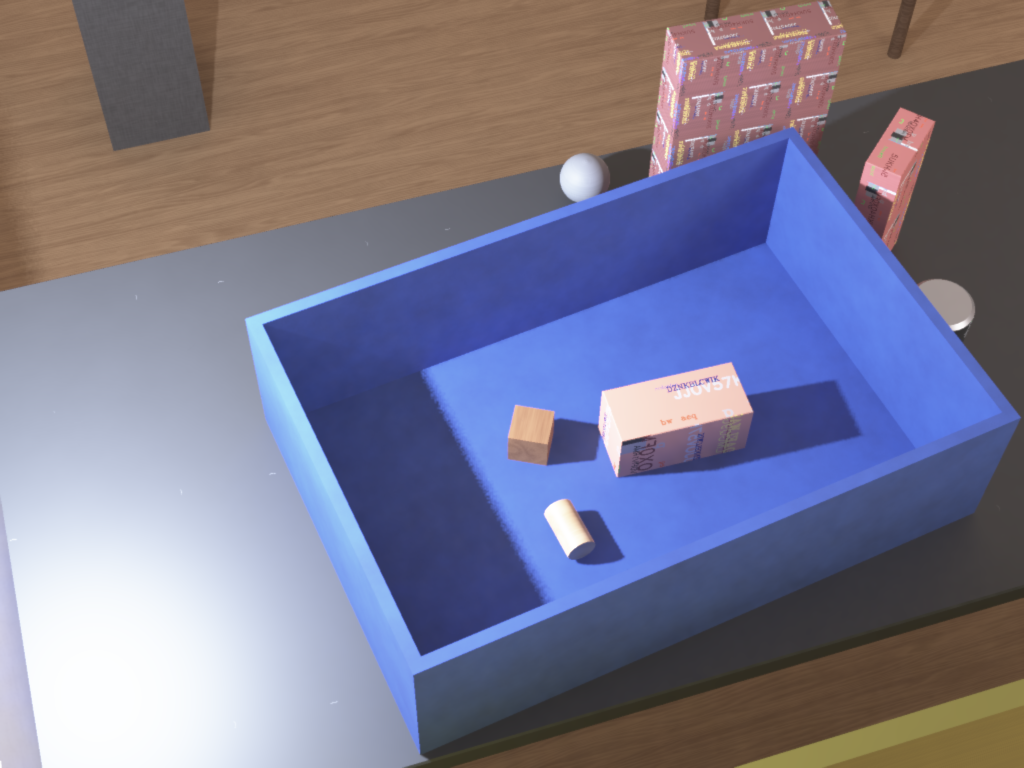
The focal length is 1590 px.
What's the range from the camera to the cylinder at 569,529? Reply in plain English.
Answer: I'd say 1.53 m.
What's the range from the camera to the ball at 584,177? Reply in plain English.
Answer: I'd say 1.77 m.
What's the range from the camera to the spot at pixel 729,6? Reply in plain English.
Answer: I'd say 3.33 m.
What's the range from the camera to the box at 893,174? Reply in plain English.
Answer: I'd say 1.59 m.
